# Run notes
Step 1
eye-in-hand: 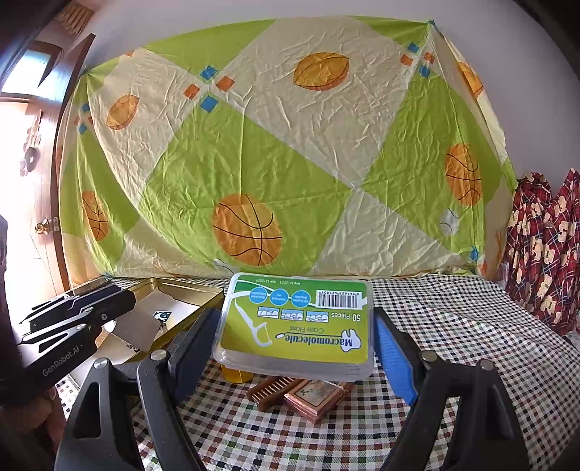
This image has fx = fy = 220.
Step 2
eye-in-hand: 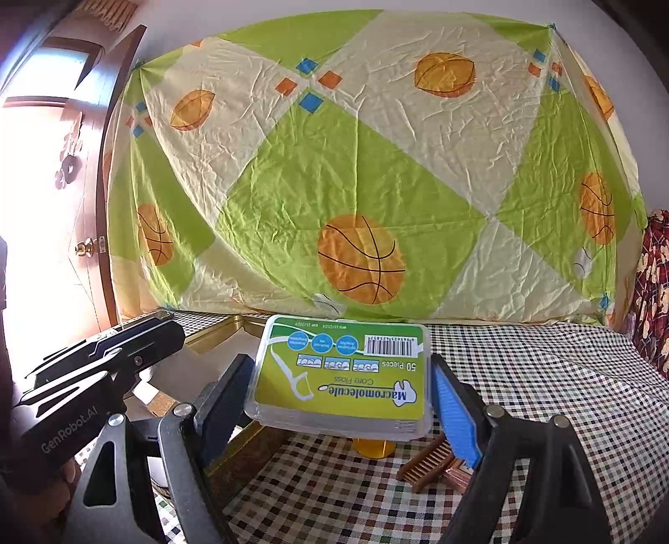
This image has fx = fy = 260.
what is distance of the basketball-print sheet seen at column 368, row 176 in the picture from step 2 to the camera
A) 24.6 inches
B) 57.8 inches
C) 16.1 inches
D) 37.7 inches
C
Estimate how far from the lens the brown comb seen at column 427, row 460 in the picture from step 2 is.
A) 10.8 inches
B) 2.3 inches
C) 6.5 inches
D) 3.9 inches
C
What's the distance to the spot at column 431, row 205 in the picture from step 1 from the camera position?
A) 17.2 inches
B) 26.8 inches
A
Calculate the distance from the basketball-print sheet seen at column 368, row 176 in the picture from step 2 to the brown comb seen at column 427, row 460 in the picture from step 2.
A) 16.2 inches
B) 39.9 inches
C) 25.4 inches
A
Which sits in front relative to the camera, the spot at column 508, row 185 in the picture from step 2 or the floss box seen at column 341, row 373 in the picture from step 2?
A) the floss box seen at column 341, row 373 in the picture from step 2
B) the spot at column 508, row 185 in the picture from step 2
A
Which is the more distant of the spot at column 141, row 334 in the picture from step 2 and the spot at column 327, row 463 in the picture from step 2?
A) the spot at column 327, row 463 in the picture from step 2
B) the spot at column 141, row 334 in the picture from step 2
A
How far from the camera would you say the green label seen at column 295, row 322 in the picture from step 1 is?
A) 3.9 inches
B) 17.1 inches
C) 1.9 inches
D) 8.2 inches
A
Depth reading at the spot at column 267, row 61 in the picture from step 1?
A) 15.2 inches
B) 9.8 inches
A
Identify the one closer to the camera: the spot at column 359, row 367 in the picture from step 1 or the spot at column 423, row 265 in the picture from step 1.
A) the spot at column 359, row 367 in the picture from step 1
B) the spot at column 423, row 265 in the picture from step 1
A
